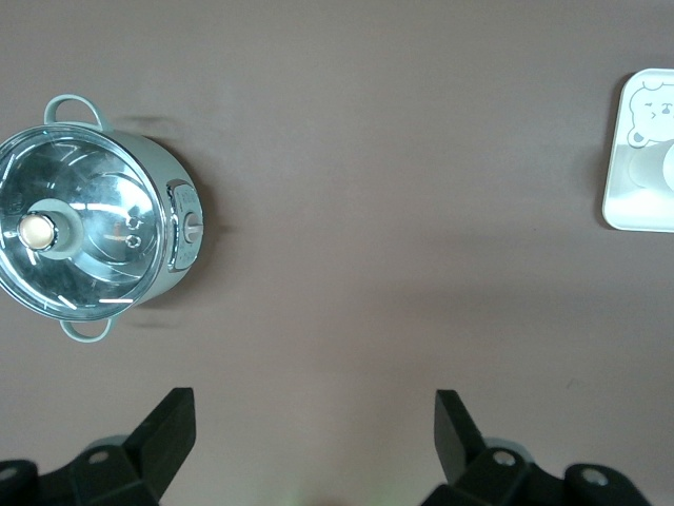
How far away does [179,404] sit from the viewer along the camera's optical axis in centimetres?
13.9

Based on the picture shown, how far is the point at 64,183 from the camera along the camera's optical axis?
1.801 feet

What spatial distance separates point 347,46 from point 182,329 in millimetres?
496

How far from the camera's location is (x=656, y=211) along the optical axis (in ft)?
1.923

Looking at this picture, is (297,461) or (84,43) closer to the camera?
(84,43)

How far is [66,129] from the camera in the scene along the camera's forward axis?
474 mm

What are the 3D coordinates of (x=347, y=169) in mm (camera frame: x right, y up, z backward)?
(10, 130, -601)

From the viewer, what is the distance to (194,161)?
60.8 cm

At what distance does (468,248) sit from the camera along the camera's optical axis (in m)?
0.615

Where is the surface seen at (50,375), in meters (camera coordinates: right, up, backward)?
(-0.488, -0.199, -0.679)

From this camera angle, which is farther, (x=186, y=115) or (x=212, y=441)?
(x=212, y=441)

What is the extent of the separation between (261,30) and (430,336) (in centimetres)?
51.6

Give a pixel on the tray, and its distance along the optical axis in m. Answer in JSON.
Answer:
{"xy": [637, 207], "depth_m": 0.586}

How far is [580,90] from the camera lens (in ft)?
1.867

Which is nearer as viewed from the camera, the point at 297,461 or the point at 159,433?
the point at 159,433

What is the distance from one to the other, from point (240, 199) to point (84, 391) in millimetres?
426

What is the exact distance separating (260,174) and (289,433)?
0.426 m

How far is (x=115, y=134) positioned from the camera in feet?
1.650
